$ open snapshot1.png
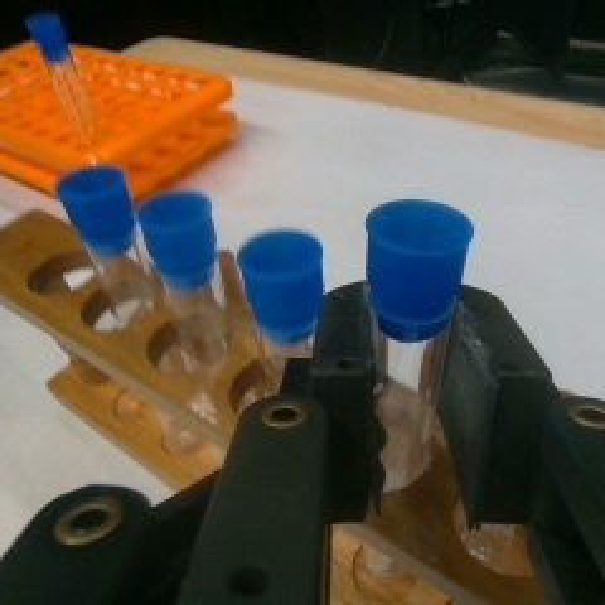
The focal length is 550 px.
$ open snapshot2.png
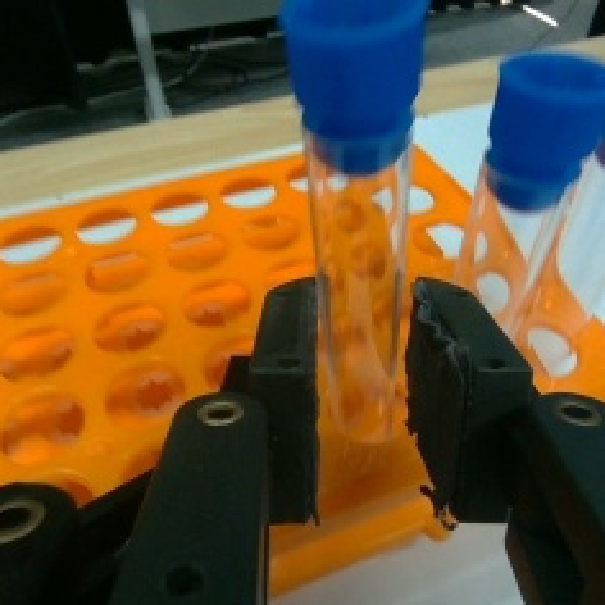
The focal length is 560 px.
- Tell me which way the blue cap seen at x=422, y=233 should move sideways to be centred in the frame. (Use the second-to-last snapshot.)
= left
